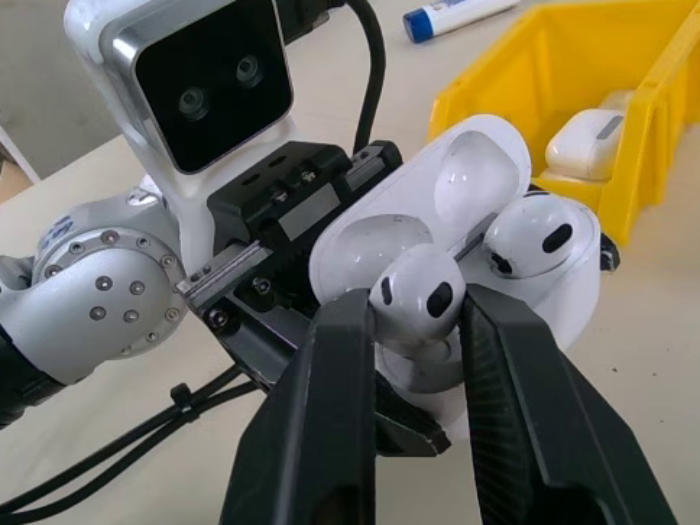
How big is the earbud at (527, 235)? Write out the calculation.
True span ~ 1.8 cm
Edge pixels: (485, 235), (573, 235)
Apparent span = 573 - 485 = 88 px
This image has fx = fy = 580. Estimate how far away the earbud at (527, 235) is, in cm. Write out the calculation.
Distance from the camera = focal length * true span / apparent span = 580 * 1.8 / 88 = 11.9 cm
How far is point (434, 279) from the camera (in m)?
0.094
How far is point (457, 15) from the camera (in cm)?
66.6
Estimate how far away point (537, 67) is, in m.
0.429
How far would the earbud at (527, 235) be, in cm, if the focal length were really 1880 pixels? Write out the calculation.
Distance from the camera = focal length * true span / apparent span = 1880 * 1.8 / 88 = 38.5 cm
